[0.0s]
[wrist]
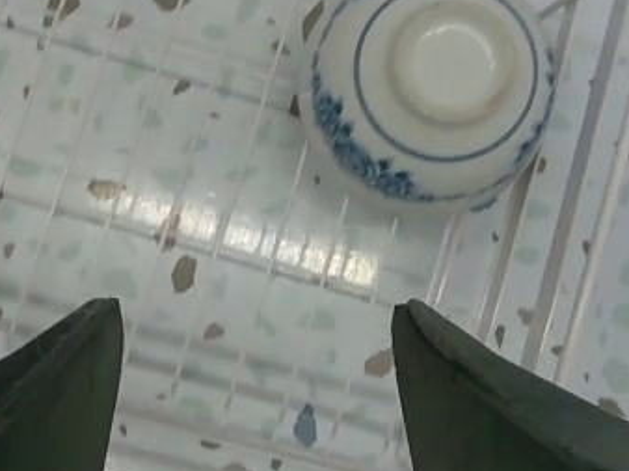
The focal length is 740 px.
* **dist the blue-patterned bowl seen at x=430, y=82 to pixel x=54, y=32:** 8.2 inches
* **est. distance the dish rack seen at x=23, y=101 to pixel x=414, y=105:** 8.3 inches
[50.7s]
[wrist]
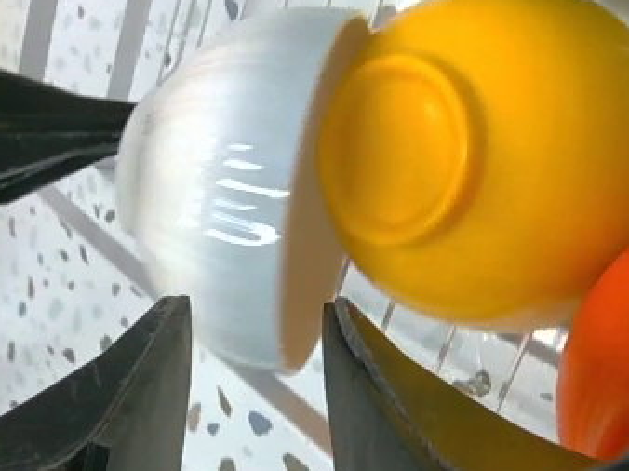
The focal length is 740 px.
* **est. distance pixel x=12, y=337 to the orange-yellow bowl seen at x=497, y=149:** 21.7 inches
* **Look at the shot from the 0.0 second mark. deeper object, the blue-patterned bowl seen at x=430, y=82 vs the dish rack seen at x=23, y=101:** The dish rack
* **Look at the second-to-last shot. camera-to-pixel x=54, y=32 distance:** 14.9 inches
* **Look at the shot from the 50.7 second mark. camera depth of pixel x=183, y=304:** 5.4 inches
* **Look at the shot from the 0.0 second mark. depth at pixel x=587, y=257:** 16.7 inches
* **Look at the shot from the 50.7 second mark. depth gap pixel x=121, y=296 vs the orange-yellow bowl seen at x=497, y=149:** 12.4 inches
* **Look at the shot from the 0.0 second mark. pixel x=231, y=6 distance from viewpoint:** 15.6 inches
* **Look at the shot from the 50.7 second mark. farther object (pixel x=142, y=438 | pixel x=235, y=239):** Pixel x=235, y=239
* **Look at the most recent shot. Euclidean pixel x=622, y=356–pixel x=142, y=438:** 4.4 inches
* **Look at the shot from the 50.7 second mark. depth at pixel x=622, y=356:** 6.3 inches
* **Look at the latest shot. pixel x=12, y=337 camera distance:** 24.6 inches
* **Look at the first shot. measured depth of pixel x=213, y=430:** 15.1 inches
